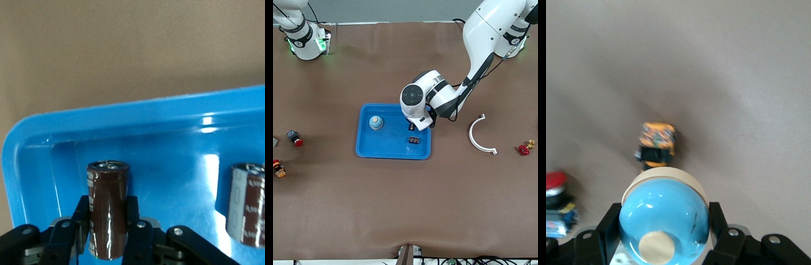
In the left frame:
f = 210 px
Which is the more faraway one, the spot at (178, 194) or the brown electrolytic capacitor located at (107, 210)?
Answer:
The spot at (178, 194)
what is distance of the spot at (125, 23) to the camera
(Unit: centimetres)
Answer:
Approximately 15.5 centimeters
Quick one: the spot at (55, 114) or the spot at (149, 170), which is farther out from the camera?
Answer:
The spot at (149, 170)
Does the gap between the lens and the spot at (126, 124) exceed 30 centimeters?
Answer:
No
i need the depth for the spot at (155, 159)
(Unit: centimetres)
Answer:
Approximately 16.3 centimeters
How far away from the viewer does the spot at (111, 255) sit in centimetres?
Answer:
Approximately 14.0 centimeters
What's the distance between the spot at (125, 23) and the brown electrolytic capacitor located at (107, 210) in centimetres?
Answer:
Approximately 13.1 centimeters
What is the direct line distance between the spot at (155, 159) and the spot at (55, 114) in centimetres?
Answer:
Approximately 7.9 centimeters
